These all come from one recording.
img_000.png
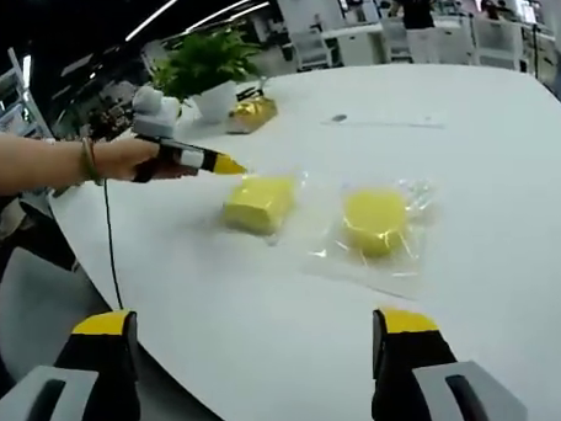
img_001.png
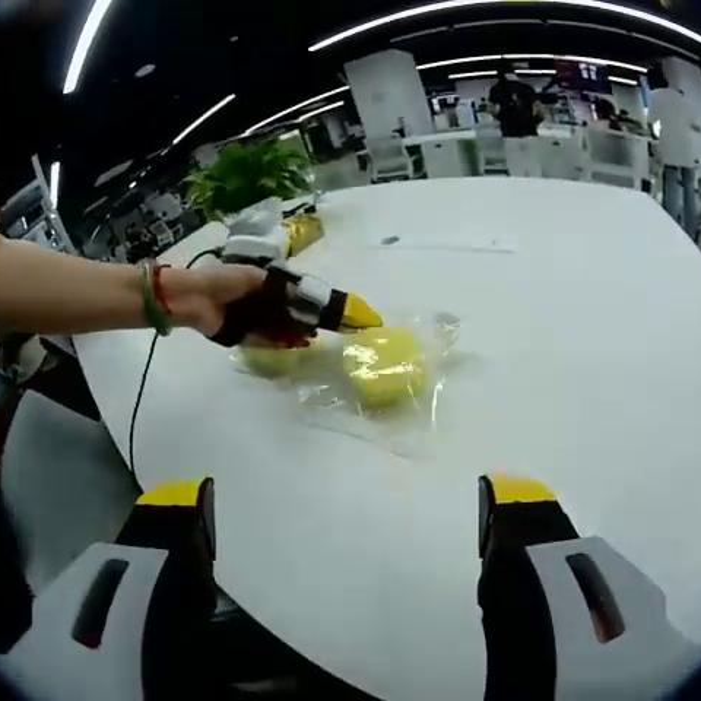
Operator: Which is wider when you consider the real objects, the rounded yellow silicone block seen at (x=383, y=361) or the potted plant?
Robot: The potted plant
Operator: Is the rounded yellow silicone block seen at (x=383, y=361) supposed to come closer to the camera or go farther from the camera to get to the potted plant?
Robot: Farther
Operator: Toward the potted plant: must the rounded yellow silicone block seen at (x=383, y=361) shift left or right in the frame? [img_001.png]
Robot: Left
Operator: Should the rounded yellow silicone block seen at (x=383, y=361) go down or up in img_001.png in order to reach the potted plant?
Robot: Up
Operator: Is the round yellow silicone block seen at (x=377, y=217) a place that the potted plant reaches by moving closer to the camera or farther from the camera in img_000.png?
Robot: Closer
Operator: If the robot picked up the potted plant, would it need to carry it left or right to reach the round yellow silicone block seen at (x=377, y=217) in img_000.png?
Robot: Right
